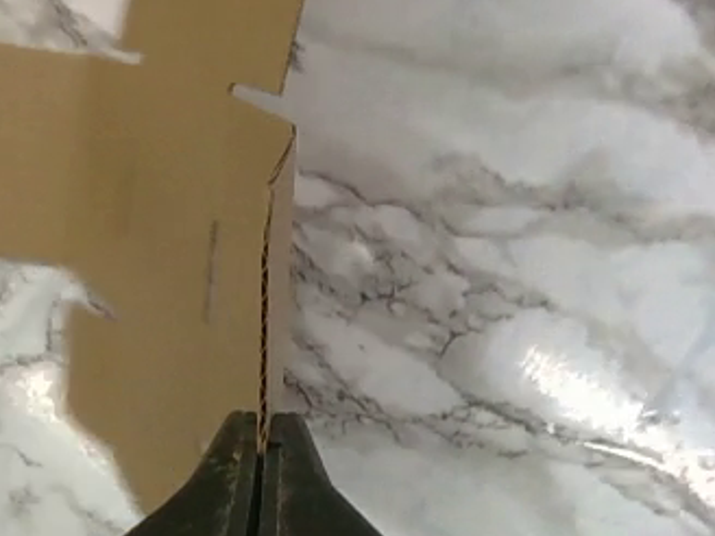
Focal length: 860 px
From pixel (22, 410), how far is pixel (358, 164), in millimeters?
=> My estimate is 191 mm.
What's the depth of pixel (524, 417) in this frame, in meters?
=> 0.363 m, roughly.
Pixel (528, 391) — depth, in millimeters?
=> About 364 mm.
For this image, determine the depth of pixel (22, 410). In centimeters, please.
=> 38.5 cm.
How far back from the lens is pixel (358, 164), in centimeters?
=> 38.0 cm, roughly.
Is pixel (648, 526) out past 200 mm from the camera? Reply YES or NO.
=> YES
